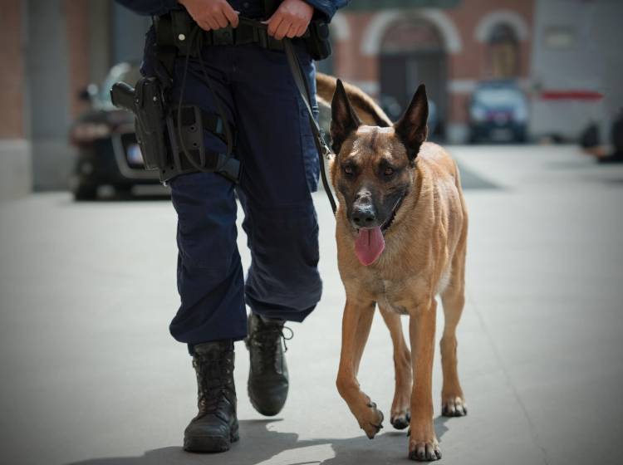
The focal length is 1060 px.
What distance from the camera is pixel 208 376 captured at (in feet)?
12.0

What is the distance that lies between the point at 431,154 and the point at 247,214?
77 cm

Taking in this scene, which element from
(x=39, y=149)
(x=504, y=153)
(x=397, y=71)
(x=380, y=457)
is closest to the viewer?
(x=380, y=457)

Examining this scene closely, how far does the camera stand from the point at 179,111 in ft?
12.2

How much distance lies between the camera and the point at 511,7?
40281mm

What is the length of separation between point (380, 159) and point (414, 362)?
2.26 ft

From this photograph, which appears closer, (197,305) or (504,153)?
(197,305)

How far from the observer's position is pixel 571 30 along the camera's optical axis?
130 ft

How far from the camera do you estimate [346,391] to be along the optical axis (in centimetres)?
357

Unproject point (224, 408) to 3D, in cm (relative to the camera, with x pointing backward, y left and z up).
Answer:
(-362, 30, -60)

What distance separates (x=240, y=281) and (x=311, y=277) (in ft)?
1.13

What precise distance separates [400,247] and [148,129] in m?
1.00

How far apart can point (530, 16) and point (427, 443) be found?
1514 inches

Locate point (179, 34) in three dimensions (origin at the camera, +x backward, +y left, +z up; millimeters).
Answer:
(-3688, 461, 690)

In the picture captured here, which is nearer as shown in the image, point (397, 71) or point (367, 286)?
point (367, 286)

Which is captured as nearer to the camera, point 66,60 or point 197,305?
point 197,305

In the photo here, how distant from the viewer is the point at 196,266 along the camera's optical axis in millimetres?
3635

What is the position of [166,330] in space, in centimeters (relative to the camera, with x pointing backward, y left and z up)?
(-558, 76, -52)

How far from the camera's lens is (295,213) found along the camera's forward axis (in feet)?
12.6

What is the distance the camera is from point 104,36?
892 inches

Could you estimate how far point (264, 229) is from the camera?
3.88 meters

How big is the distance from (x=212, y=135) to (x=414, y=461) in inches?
51.2

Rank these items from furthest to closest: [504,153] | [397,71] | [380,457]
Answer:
[397,71] → [504,153] → [380,457]
